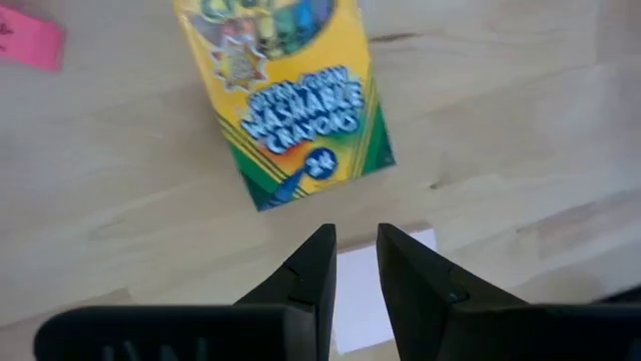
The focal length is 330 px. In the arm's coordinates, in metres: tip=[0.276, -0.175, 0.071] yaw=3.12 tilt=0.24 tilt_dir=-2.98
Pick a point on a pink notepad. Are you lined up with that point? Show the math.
Pink notepad: pixel (32, 38)
Where the gripper would land: (308, 177)
Error right in the image ≈ -0.119 m
Error up in the image ≈ 0.068 m
Image right, in the arm's axes = (cos(yaw), sin(yaw)) = (cos(3.12), sin(3.12)) = (-1.000, 0.022)
Image up, in the arm's axes = (-sin(yaw), cos(yaw)) = (-0.022, -1.000)
Move = error right × image right + error up × image up = -0.119 × (-1.000, 0.022) + 0.068 × (-0.022, -1.000) = (0.118, -0.071) m
Goal = tip + move = (0.276, -0.175) + (0.118, -0.071) = (0.394, -0.246) m
Length of the move = √(0.118² + (-0.071)²) = 0.138 m
Lined up (within 0.02 m)? 0.138 ≥ 0.02, so no
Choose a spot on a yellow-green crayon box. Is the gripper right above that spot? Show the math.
Yellow-green crayon box: pixel (281, 53)
Where the gripper would land: (308, 177)
Error right in the image ≈ -0.016 m
Error up in the image ≈ 0.062 m
Image right, in the arm's axes = (cos(yaw), sin(yaw)) = (cos(3.12), sin(3.12)) = (-1.000, 0.022)
Image up, in the arm's axes = (-sin(yaw), cos(yaw)) = (-0.022, -1.000)
Move = error right × image right + error up × image up = -0.016 × (-1.000, 0.022) + 0.062 × (-0.022, -1.000) = (0.015, -0.062) m
Goal = tip + move = (0.276, -0.175) + (0.015, -0.062) = (0.291, -0.237) m
Length of the move = √(0.015² + (-0.062)²) = 0.064 m
Lined up (within 0.02 m)? 0.064 ≥ 0.02, so no
